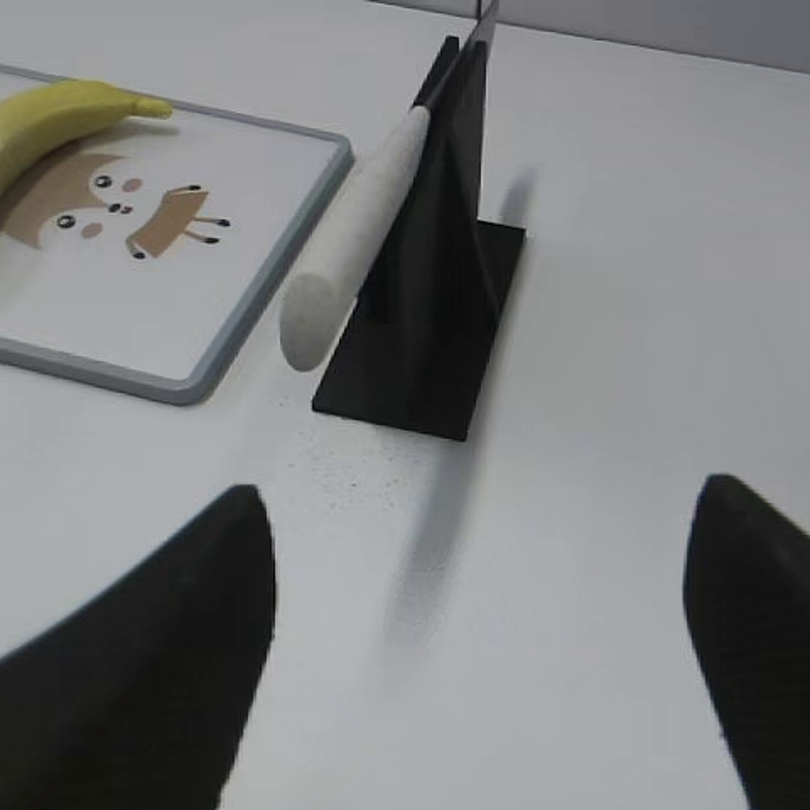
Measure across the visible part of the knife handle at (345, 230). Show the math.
Physical size ≈ 2.2 cm
Endpoints: (321, 219), (380, 247)
Size in pixels = √((380 - 321)² + (247 - 219)²) = 65 px
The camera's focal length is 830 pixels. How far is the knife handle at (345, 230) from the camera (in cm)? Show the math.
Depth = focal length · physical size / size in pixels = 830 · 2.2 / 65 = 28.1 cm
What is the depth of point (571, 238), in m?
0.504
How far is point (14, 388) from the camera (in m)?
0.410
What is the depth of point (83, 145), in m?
0.519
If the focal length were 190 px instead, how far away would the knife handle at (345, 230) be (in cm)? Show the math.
Depth = focal length · physical size / size in pixels = 190 · 2.2 / 65 = 6.4 cm
